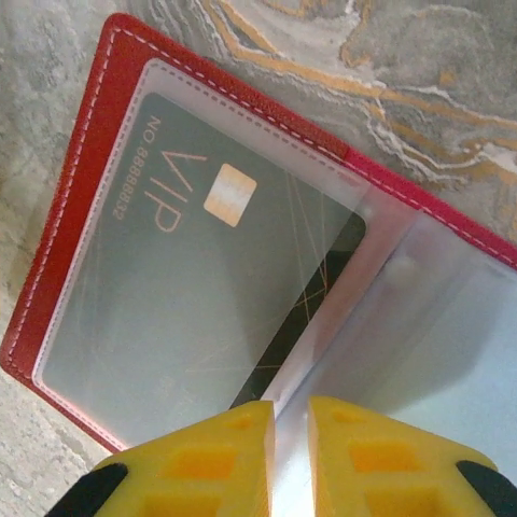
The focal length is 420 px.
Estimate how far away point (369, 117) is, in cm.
8.4
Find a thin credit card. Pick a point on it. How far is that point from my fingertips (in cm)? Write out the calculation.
Where the fingertips would meet: pixel (291, 418), depth ~ 9.3 cm
Thin credit card: pixel (214, 253), depth ~ 9.9 cm
Forward = object depth - fingertip depth = 9.9 - 9.3 = 0.6 cm
Right of the fingertips ~ -1.8 cm
Down from the fingertips ~ -3.7 cm
Total distance = sqrt(forward**2 + right**2 + down**2) = sqrt(0.6**2 + (-1.8)**2 + (-3.7)**2) = 4.2 cm
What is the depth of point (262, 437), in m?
0.07
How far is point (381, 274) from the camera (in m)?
0.09
